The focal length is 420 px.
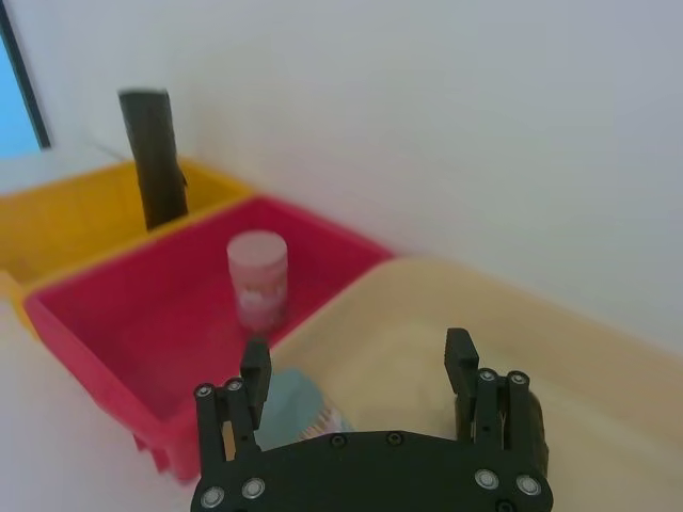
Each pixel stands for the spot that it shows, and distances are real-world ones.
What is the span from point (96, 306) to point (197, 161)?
26.8 cm

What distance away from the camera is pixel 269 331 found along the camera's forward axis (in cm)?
36.9

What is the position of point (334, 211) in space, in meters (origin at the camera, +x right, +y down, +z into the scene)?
(-0.009, -0.046, 0.433)

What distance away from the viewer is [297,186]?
1.486 ft

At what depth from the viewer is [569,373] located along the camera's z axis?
31.6 centimetres

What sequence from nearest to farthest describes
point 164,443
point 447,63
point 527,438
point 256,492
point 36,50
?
1. point 256,492
2. point 527,438
3. point 164,443
4. point 447,63
5. point 36,50

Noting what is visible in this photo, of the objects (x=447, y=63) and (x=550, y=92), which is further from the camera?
(x=447, y=63)

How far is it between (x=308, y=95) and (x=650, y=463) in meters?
0.396

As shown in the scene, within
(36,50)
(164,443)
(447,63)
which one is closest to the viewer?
(164,443)

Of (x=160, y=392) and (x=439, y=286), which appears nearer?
(x=160, y=392)

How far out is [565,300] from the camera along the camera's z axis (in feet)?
1.048

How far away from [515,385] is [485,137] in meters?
0.215

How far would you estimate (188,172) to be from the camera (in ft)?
1.661

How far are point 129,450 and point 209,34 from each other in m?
0.399

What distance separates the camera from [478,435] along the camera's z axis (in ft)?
0.427

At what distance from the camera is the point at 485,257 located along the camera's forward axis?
0.348 m

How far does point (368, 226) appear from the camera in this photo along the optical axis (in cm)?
41.2

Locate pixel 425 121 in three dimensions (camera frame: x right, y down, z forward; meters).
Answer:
(0.065, -0.107, 0.332)

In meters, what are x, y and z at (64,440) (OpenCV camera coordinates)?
(-0.192, 0.127, 0.286)

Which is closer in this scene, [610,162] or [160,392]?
[610,162]

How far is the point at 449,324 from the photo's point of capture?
367 mm

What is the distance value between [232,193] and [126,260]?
153mm

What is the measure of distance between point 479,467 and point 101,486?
0.867 feet
